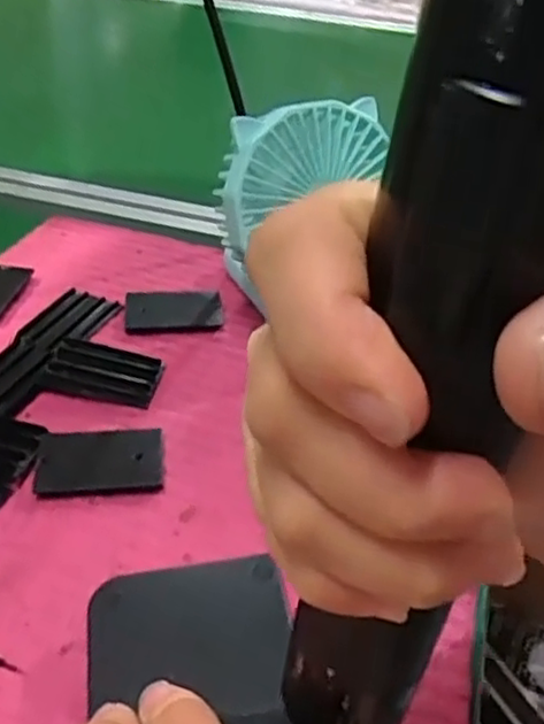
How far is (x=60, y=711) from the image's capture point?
27.2cm

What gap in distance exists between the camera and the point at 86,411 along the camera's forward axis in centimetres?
38.4

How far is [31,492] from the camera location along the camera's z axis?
0.339 meters

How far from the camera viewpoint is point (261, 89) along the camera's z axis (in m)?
1.153

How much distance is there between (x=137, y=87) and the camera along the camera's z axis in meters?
1.327

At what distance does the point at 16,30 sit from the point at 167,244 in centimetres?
95.4

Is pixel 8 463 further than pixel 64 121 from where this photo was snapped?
No

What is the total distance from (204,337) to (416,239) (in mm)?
319

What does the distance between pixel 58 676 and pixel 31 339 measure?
0.198 meters

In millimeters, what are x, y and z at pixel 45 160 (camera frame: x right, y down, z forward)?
(-455, -407, 1545)

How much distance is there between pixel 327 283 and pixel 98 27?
124.5 cm

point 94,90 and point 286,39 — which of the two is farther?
point 94,90

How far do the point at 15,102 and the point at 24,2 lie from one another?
0.815 feet

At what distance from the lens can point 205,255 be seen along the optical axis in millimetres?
512

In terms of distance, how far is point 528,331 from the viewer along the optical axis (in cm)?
11.1

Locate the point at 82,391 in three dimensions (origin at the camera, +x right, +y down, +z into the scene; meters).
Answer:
(-0.095, 0.014, 0.393)

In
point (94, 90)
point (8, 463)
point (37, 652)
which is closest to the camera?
point (37, 652)

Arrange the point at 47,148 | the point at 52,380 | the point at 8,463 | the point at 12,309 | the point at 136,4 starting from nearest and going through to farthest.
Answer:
the point at 8,463 < the point at 52,380 < the point at 12,309 < the point at 136,4 < the point at 47,148

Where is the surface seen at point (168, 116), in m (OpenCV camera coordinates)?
(-0.188, -0.447, 1.388)

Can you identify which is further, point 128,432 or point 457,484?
point 128,432

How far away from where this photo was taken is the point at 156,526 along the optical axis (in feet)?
1.085

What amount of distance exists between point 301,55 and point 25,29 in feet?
1.641

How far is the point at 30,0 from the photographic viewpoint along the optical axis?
120.1 cm
